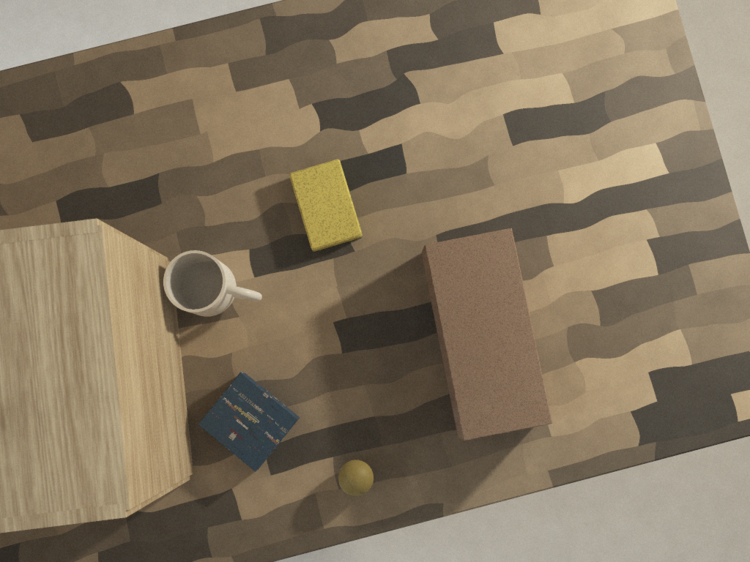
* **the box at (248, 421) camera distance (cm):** 111.4
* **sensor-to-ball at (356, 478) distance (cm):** 110.1
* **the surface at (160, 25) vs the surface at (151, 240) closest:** surface at (151, 240)
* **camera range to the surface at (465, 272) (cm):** 108.4
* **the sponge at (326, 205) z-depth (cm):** 114.4
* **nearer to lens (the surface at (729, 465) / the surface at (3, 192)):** surface at (3, 192)
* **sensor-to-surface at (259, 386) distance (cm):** 112.7
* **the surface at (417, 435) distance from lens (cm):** 114.5
